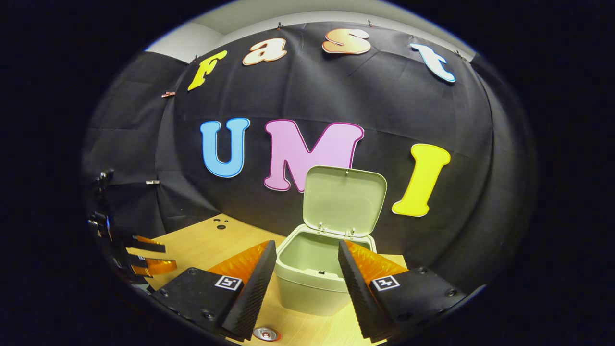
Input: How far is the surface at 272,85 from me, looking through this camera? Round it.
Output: about 48 cm
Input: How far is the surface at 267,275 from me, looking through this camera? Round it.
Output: about 10 cm
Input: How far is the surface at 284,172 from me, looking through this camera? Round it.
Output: about 56 cm
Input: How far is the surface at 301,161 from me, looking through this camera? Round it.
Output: about 53 cm
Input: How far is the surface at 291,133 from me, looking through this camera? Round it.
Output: about 51 cm
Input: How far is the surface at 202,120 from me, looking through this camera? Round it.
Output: about 58 cm
